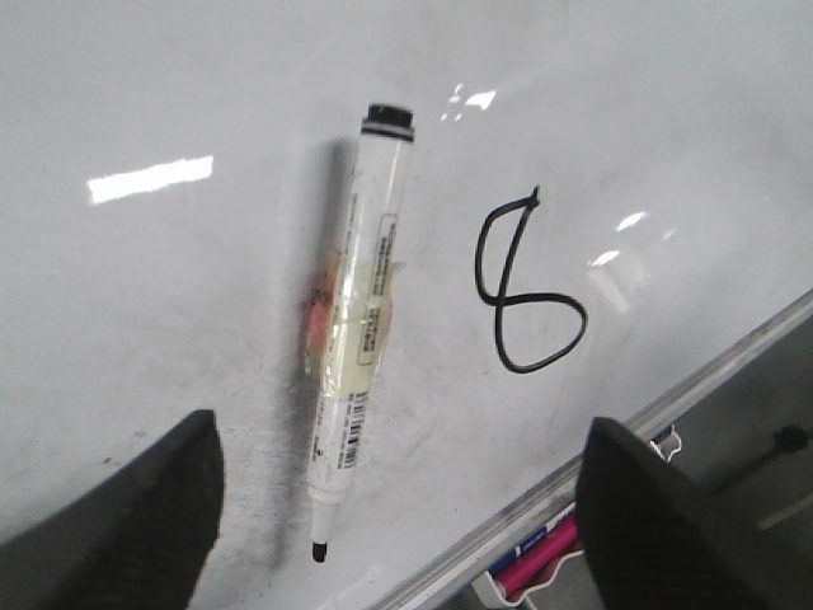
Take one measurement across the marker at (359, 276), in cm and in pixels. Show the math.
Real span ~ 14.3 cm
Edges: (322, 561), (382, 105)
Apparent span = sqrt((382 - 322)**2 + (561 - 105)**2) = 460 px
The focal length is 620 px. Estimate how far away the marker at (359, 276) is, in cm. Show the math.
Distance = focal length * real span / apparent span = 620 * 14.3 / 460 = 19.3 cm
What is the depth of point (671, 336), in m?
0.349
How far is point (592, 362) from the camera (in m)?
0.306
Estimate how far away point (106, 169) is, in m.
0.154
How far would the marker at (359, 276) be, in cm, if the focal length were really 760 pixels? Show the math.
Distance = focal length * real span / apparent span = 760 * 14.3 / 460 = 23.6 cm
